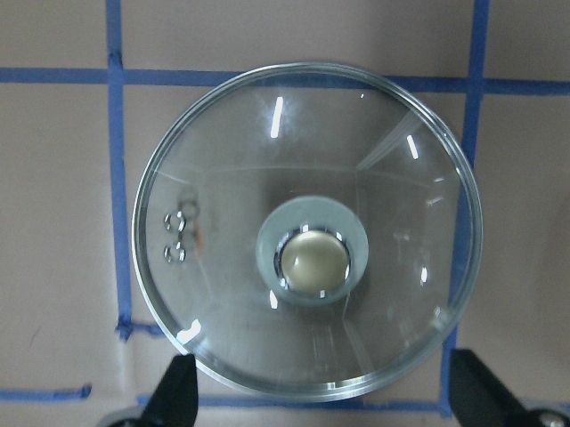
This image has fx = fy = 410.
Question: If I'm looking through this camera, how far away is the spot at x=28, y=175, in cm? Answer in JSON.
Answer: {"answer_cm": 28.2}

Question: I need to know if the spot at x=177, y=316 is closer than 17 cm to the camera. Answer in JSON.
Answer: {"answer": false}

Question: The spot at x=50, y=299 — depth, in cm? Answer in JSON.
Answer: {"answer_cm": 29.7}

